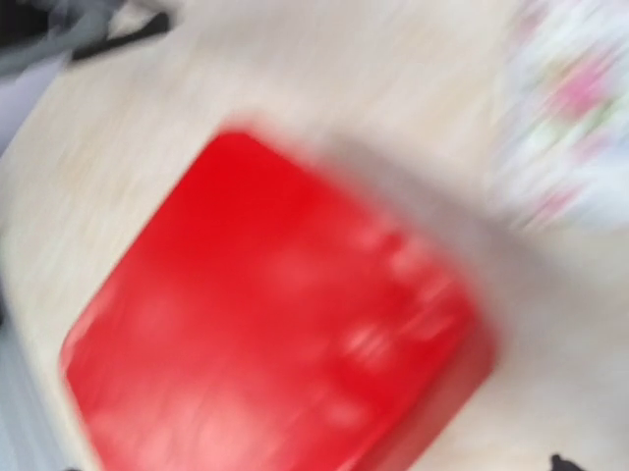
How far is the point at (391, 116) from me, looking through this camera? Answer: That's 11.9 inches.
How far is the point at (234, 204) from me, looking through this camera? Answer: That's 9.7 inches.
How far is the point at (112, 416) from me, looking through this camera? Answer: That's 9.2 inches.
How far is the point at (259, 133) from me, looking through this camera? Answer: That's 10.2 inches.
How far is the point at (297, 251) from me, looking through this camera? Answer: That's 8.6 inches.
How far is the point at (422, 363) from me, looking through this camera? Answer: That's 6.9 inches.
